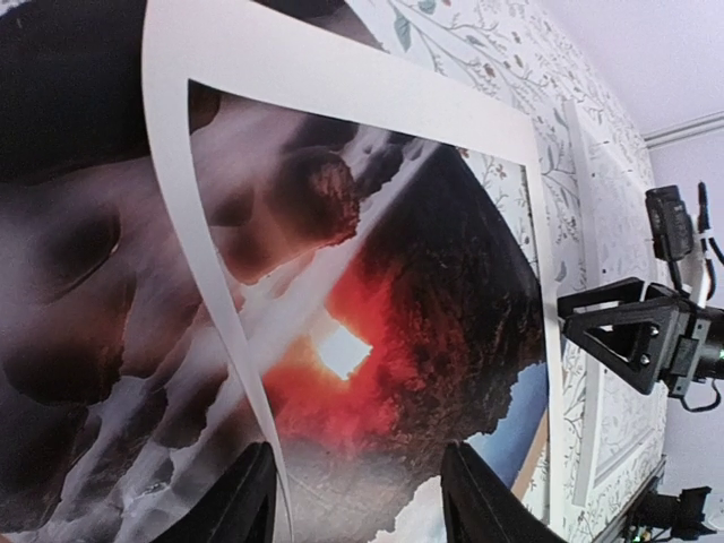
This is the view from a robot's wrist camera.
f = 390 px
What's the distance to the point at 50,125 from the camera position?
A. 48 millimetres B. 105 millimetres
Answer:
B.
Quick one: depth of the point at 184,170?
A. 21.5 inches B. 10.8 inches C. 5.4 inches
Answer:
C.
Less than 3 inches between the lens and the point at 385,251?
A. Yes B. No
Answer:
B.
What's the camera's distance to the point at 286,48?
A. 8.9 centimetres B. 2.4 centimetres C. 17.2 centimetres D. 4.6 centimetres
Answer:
C.
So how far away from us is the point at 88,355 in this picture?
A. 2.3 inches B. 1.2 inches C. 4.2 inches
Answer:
C.
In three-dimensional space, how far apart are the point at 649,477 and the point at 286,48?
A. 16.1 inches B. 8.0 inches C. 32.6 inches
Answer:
C.
